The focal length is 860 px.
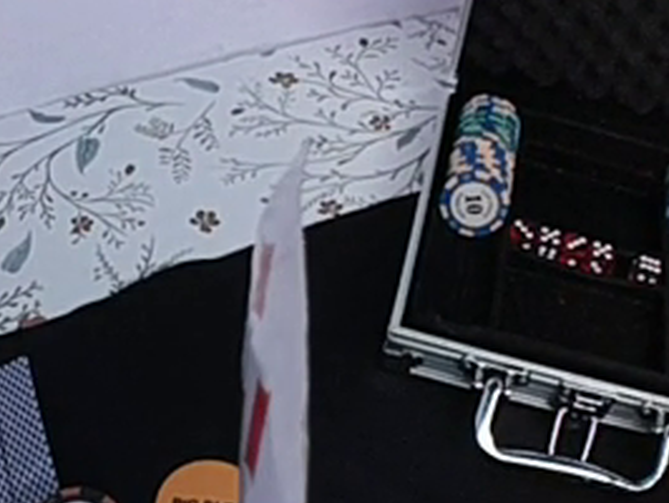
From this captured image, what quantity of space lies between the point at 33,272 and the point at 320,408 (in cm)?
17.1

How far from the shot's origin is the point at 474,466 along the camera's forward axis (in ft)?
1.29

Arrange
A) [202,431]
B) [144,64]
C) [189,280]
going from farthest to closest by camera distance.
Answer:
[144,64] → [189,280] → [202,431]

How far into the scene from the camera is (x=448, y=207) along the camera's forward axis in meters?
0.48

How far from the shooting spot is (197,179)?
50.5cm

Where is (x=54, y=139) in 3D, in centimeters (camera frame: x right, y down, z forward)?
(-17.5, -7.1, 51.3)

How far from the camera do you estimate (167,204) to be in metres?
0.49

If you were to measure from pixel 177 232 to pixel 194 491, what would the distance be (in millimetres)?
161

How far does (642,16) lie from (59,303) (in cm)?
36.6

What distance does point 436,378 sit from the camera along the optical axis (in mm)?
425

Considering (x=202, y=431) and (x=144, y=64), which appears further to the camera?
(x=144, y=64)

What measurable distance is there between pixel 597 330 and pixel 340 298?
142 millimetres

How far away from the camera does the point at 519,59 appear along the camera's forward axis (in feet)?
1.69

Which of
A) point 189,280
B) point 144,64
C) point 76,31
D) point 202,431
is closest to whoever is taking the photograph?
point 202,431

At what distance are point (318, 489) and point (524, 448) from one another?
103mm

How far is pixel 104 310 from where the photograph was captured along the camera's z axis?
429mm

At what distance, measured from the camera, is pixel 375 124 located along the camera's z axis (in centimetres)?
56.1

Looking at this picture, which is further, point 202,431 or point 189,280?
point 189,280

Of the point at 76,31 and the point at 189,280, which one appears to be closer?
the point at 189,280

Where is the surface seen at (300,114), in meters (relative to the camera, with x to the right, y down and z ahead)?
(-0.022, -0.090, 0.557)

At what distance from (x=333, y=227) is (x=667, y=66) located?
227 millimetres

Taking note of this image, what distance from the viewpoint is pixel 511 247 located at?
1.556 feet

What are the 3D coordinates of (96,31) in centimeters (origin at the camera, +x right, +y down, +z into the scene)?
(-15.0, -14.2, 52.2)
